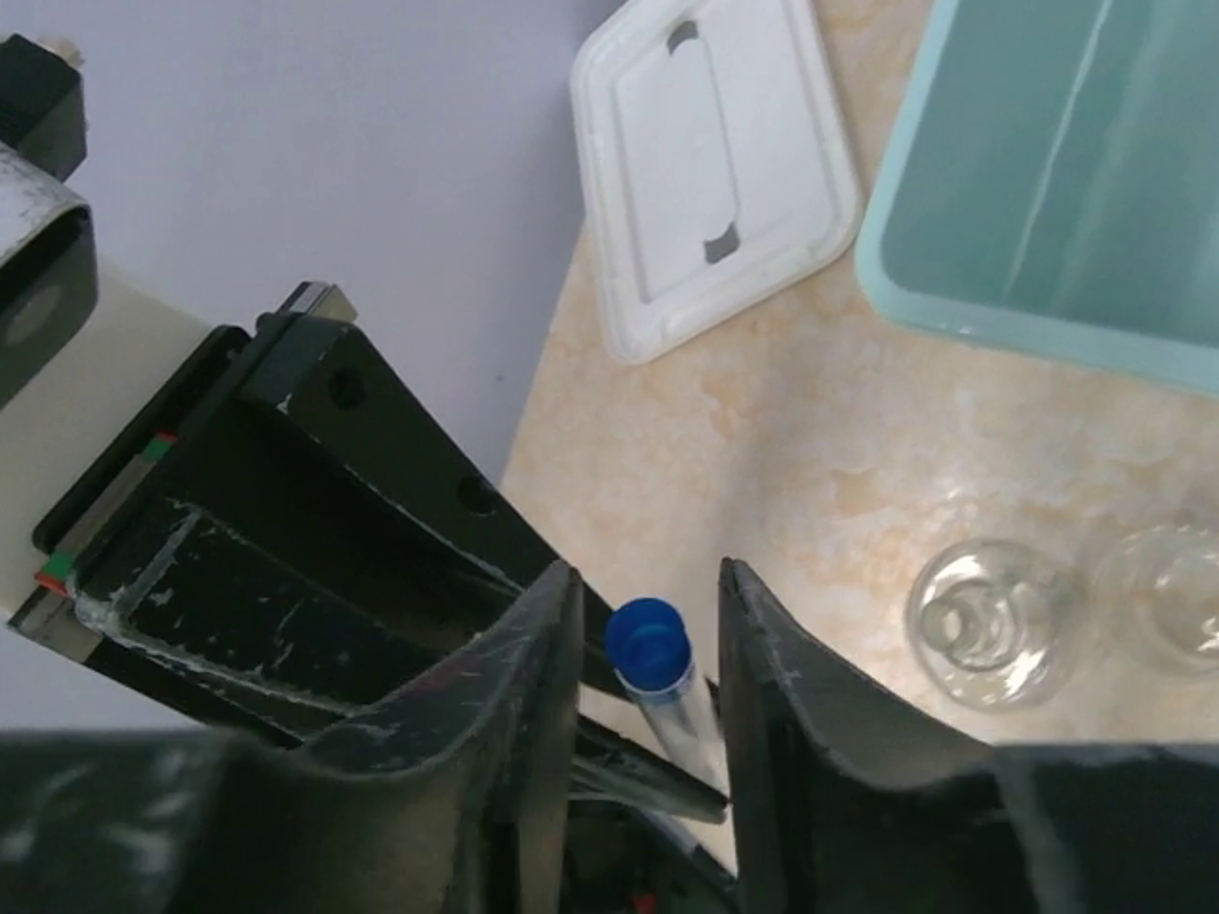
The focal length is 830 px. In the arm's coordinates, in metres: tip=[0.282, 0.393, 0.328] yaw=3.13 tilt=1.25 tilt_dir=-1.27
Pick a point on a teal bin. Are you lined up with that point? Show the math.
Teal bin: pixel (1176, 200)
Where the gripper would land if it went straight down: (1124, 637)
Gap right in the picture ≈ 0.051 m
Gap up in the picture ≈ 0.195 m
Picture right, in the arm's axes = (cos(yaw), sin(yaw)) = (cos(3.13), sin(3.13)) = (-1.000, 0.012)
Picture up, in the arm's axes = (-sin(yaw), cos(yaw)) = (-0.012, -1.000)
Move = gap right * picture right + gap up * picture up = 0.051 * (-1.000, 0.012) + 0.195 * (-0.012, -1.000) = (-0.053, -0.194) m
Target = tip + move = (0.282, 0.393) + (-0.053, -0.194) = (0.229, 0.199) m
Distance to move = sqrt((-0.053)^2 + (-0.194)^2) = 0.201 m
Lined up (within 0.02 m)? 0.201 >= 0.02, so no
